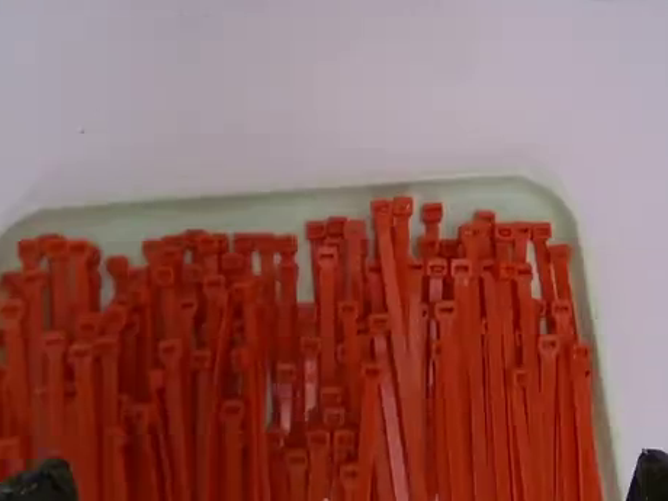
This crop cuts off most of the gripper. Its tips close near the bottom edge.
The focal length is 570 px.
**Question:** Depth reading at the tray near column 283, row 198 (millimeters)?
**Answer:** 258 millimetres or so.

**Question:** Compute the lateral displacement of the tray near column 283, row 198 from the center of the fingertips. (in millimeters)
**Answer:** 32 millimetres to the left.

